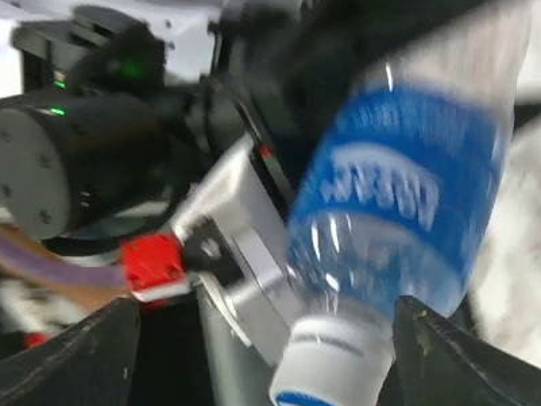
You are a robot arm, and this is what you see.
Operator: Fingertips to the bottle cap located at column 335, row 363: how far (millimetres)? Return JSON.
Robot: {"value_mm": 25}
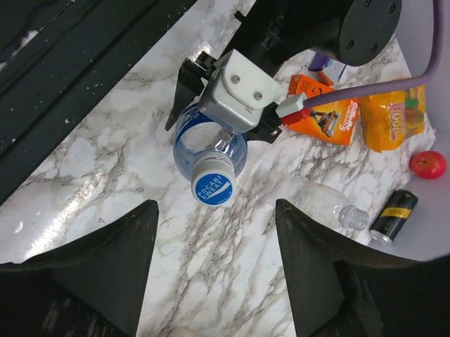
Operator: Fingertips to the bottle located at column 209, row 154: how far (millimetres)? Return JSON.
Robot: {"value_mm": 54}
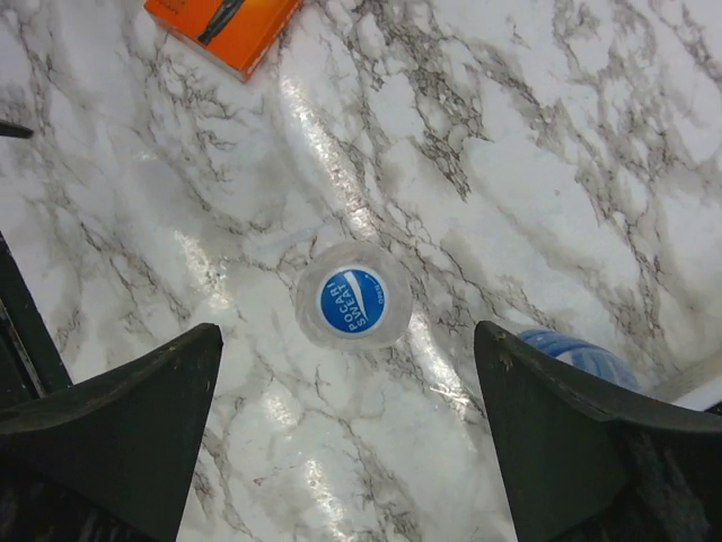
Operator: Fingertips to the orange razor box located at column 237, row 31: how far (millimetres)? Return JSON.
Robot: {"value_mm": 325}
